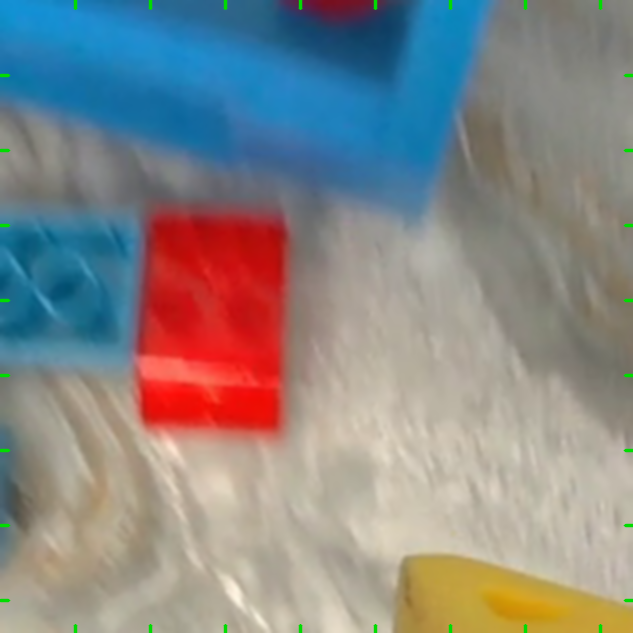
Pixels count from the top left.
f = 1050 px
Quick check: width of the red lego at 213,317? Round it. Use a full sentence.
Measured across, the red lego at 213,317 comes to 0.03 m.
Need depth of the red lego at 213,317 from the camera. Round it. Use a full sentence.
The image puts the red lego at 213,317 at a depth of 0.23 m.
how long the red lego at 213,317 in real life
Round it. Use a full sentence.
In the real world, the longest dimension of the red lego at 213,317 is about 0.05 m.
